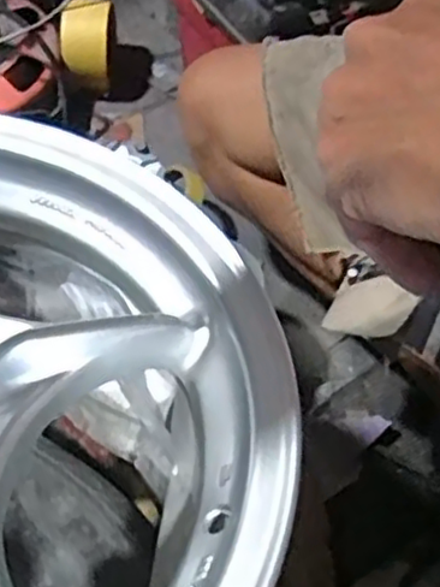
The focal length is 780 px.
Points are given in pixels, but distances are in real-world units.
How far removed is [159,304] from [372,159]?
0.258 metres

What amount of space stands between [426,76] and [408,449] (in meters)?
0.532

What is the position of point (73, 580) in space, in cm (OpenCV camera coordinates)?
(-8.9, 17.5, 47.5)

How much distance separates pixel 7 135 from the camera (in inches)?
18.44

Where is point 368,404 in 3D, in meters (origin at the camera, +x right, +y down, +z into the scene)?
(0.134, 0.100, 0.701)

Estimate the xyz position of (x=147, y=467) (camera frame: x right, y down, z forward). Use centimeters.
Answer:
(-5.0, 11.9, 53.4)

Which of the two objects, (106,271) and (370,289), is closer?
(106,271)

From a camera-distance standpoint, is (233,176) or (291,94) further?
(233,176)

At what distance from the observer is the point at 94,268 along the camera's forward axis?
483mm

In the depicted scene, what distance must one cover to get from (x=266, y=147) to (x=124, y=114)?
0.310 meters

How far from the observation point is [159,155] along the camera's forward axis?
0.813 m

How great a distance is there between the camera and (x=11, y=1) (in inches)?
33.76

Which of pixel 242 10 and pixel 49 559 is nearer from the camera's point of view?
pixel 49 559

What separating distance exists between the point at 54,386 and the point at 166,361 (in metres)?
0.063

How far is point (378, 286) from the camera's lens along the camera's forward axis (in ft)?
1.840

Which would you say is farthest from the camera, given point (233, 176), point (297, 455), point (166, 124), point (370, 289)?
point (166, 124)

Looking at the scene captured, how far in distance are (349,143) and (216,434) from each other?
201 mm

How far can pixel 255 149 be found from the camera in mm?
638

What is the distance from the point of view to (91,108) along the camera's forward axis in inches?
35.14

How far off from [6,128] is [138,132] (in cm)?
42.2

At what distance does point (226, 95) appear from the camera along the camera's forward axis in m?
0.641

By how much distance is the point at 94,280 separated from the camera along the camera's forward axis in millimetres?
490

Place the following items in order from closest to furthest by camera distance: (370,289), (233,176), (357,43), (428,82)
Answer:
(428,82) → (357,43) → (370,289) → (233,176)
